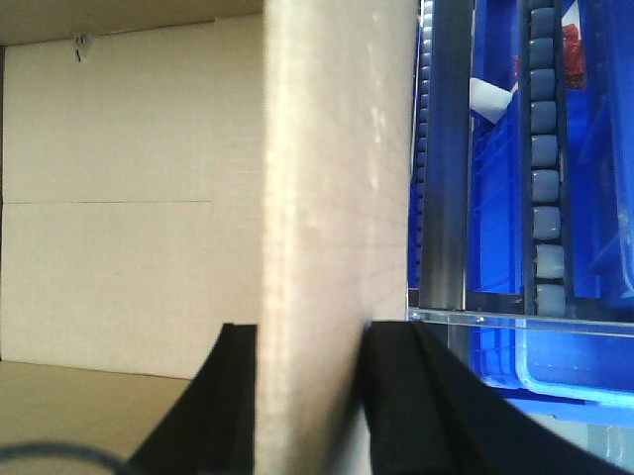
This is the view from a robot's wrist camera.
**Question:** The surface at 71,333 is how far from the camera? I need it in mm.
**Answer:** ~377 millimeters

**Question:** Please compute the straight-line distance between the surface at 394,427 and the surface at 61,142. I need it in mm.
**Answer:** ~383 millimeters

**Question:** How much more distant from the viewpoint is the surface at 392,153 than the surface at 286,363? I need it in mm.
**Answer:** ~78 millimeters

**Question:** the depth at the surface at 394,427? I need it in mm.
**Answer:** ~77 millimeters

